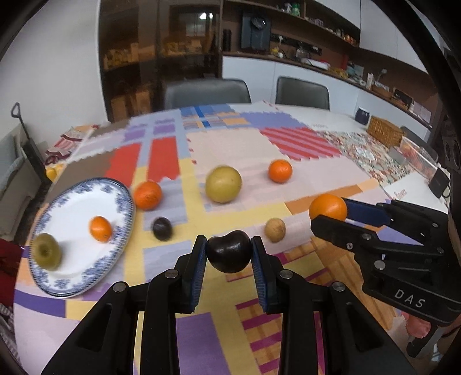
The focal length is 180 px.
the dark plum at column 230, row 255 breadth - 0.03 m
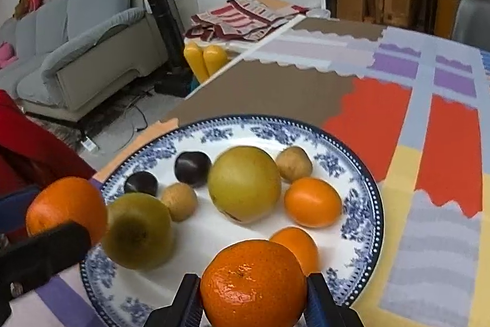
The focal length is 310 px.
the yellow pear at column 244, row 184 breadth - 0.05 m
